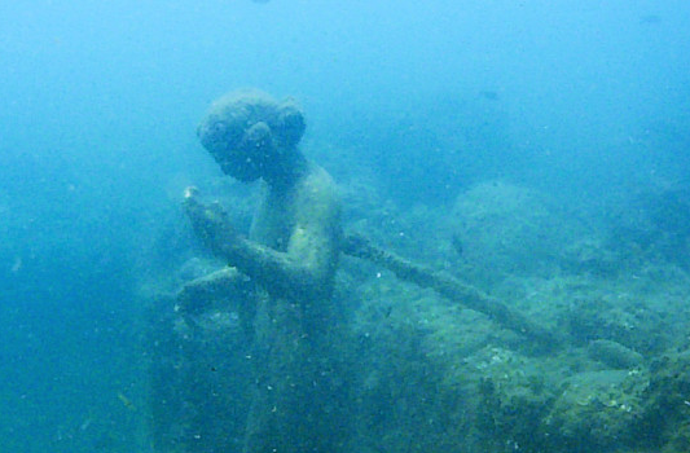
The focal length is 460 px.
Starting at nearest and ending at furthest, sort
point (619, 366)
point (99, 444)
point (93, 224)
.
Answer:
point (619, 366) < point (99, 444) < point (93, 224)

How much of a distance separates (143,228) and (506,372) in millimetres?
13754

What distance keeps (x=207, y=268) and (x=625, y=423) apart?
737cm

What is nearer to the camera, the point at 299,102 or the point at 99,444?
the point at 299,102

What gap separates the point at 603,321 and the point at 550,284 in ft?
7.42

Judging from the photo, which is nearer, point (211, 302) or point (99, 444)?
point (211, 302)

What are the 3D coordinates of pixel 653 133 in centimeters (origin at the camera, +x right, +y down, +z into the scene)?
(1814, -544, 2654)

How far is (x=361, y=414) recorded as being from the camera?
510cm

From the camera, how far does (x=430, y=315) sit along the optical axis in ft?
18.9

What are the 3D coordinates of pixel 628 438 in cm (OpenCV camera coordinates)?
(181, 135, 284)

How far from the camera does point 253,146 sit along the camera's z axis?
17.3ft

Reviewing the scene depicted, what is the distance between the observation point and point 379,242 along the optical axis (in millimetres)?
9746

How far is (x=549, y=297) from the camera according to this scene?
703cm

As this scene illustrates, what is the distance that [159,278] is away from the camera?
10262 millimetres

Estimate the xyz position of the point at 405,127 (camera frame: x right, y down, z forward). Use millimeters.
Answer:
(3210, -5193, 24200)

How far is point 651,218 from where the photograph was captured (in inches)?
463

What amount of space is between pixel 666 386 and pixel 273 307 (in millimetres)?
3792

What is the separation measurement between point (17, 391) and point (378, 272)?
8.94 metres

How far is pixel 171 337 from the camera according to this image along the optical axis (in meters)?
7.54

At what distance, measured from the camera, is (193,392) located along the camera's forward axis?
6.75 meters

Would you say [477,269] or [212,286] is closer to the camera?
[212,286]

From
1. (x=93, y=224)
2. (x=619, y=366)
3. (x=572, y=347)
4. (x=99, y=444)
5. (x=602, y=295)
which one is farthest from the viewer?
(x=93, y=224)

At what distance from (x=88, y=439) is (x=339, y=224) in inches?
291
